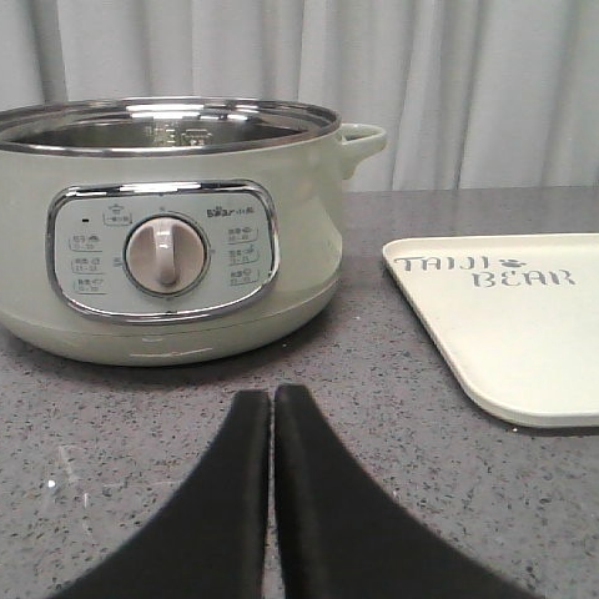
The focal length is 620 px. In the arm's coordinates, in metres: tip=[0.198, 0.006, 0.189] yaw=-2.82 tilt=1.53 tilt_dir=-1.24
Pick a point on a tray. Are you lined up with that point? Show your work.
Tray: pixel (582, 338)
Spot straight below the gripper: below the image
Gap right in the image ≈ 0.203 m
Gap up in the image ≈ 0.245 m
Image right, in the arm's axes = (cos(yaw), sin(yaw)) = (cos(-2.82), sin(-2.82)) = (-0.949, -0.316)
Image up, in the arm's axes = (-sin(yaw), cos(yaw)) = (0.316, -0.949)
Move = gap right · image right + gap up · image up = 0.203 · (-0.949, -0.316) + 0.245 · (0.316, -0.949) = (-0.115, -0.297) m
Goal = tip + move = (0.198, 0.006) + (-0.115, -0.297) = (0.083, -0.291) m
Length of the move = √((-0.115)² + (-0.297)²) = 0.318 m
Lined up (within 0.02 m)? 0.318 ≥ 0.02, so no
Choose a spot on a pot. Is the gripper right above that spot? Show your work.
Pot: pixel (151, 238)
Spot straight below the gripper: below the image
Gap right in the image ≈ -0.056 m
Gap up in the image ≈ 0.192 m
Image right, in the arm's axes = (cos(yaw), sin(yaw)) = (cos(-2.82), sin(-2.82)) = (-0.949, -0.316)
Image up, in the arm's axes = (-sin(yaw), cos(yaw)) = (0.316, -0.949)
Move = gap right · image right + gap up · image up = -0.056 · (-0.949, -0.316) + 0.192 · (0.316, -0.949) = (0.114, -0.165) m
Goal = tip + move = (0.198, 0.006) + (0.114, -0.165) = (0.312, -0.159) m
Length of the move = √(0.114² + (-0.165)²) = 0.201 m
Lined up (within 0.02 m)? 0.201 ≥ 0.02, so no
